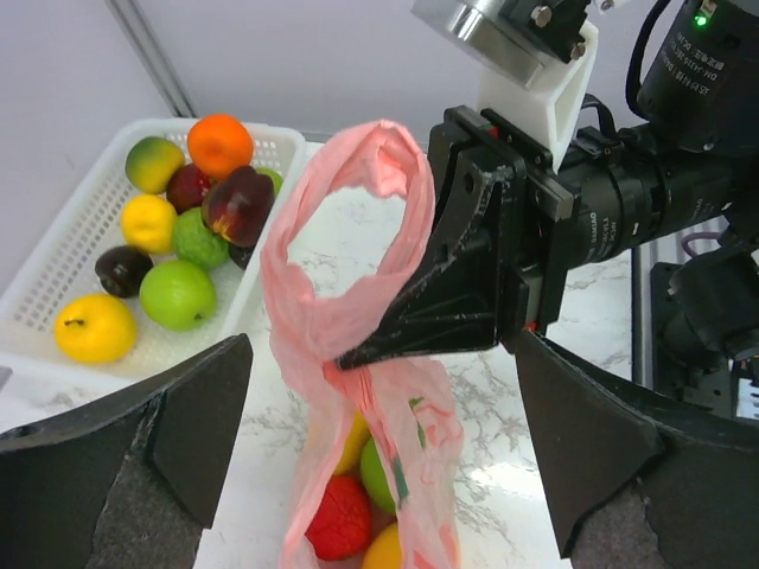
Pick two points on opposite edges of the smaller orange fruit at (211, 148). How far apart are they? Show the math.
True size ≈ 7.3 cm
Edge pixels: (192, 160), (245, 129)
Size in the image = √((245 − 192)² + (160 − 129)²) = 61 px
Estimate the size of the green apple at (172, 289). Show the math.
True size ≈ 8.1 cm
Edge pixels: (151, 269), (204, 321)
Size in the image = √((204 − 151)² + (321 − 269)²) = 74 px
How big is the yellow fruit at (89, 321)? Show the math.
True size ≈ 7.7 cm
Edge pixels: (79, 299), (110, 362)
Size in the image = √((110 − 79)² + (362 − 299)²) = 70 px
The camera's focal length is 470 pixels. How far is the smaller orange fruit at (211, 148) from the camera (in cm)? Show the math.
Depth = focal length × true size ÷ size in the image = 470 × 7.3 ÷ 61 = 56.2 cm
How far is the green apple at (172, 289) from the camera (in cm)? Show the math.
Depth = focal length × true size ÷ size in the image = 470 × 8.1 ÷ 74 = 51.4 cm
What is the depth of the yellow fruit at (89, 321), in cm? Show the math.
Depth = focal length × true size ÷ size in the image = 470 × 7.7 ÷ 70 = 51.7 cm
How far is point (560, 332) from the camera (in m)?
0.517
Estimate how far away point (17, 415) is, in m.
0.530
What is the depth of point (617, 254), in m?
0.213
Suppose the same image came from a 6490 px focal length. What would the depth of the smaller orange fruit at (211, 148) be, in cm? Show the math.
Depth = focal length × true size ÷ size in the image = 6490 × 7.3 ÷ 61 = 776.7 cm
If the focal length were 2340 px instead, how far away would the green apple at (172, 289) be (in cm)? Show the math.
Depth = focal length × true size ÷ size in the image = 2340 × 8.1 ÷ 74 = 256.1 cm
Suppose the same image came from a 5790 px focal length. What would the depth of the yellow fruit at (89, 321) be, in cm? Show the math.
Depth = focal length × true size ÷ size in the image = 5790 × 7.7 ÷ 70 = 636.9 cm
